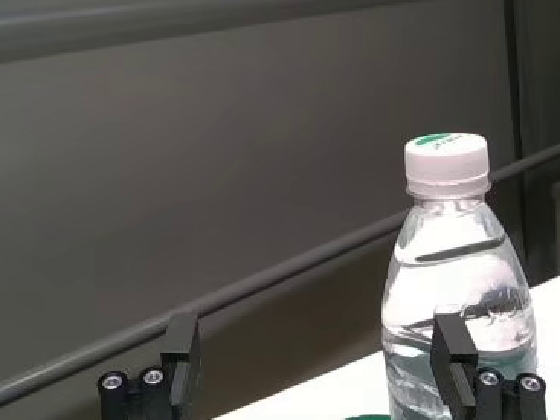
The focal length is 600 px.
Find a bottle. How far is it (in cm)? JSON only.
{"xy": [453, 260], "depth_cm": 22.3}
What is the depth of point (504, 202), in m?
1.392
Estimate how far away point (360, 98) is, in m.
1.050
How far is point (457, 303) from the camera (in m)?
0.222
